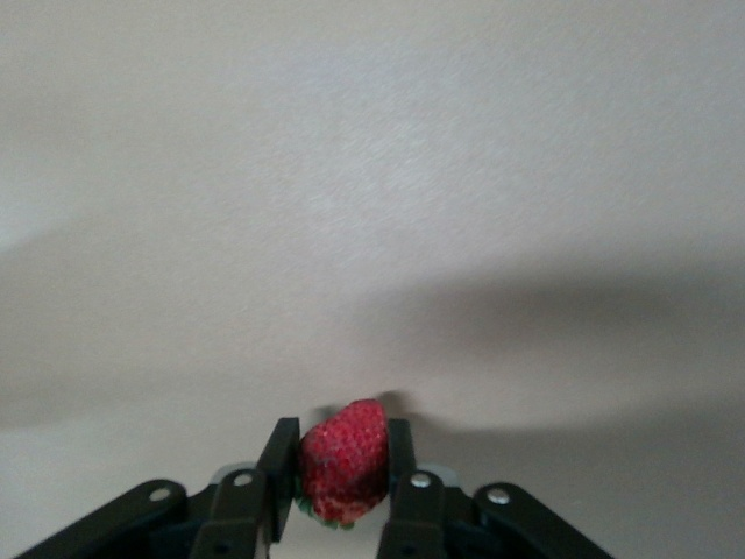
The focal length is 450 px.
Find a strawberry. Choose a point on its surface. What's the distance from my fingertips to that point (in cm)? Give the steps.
Where the fingertips would meet: at (345, 445), depth ≈ 16.4 cm
Strawberry: at (342, 462), depth ≈ 13.2 cm
Ahead = object depth − fingertip depth = 13.2 − 16.4 = -3.2 cm
Right of the fingertips ≈ 0.1 cm
Down from the fingertips ≈ -0.6 cm
Straight-line distance = √(ahead² + right² + down²) = √((-3.2)² + 0.1² + (-0.6)²) = 3.3 cm
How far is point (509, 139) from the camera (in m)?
0.144
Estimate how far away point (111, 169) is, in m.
0.183
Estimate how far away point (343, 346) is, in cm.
16.5
